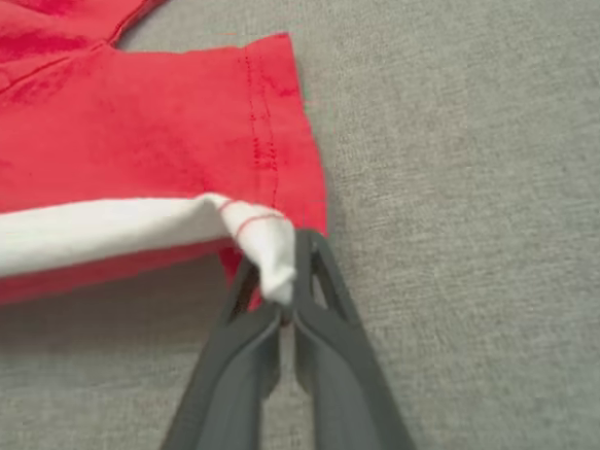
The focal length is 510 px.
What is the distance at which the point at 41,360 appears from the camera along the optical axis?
0.490ft

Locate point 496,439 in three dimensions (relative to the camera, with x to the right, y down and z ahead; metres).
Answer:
(0.041, 0.045, 0.110)

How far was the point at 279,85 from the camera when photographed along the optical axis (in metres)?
0.187

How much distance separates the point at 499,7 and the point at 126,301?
0.555 ft

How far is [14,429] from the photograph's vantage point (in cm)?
13.9

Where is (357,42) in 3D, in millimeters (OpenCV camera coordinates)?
(23, -72, 199)

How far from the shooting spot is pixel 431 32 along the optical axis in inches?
7.53

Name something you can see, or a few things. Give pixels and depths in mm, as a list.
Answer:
- shorts (23, 136): 205 mm

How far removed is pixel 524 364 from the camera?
11.6cm

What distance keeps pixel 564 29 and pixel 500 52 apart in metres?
0.023

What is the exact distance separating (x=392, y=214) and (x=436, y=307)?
0.031 meters

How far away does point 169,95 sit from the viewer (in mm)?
193

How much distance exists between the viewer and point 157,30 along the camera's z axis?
0.256 m

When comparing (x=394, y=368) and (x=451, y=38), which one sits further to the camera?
(x=451, y=38)

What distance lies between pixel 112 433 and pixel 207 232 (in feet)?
0.195

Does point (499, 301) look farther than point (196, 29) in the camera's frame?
No

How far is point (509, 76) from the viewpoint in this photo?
0.547 feet

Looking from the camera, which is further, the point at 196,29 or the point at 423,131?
the point at 196,29
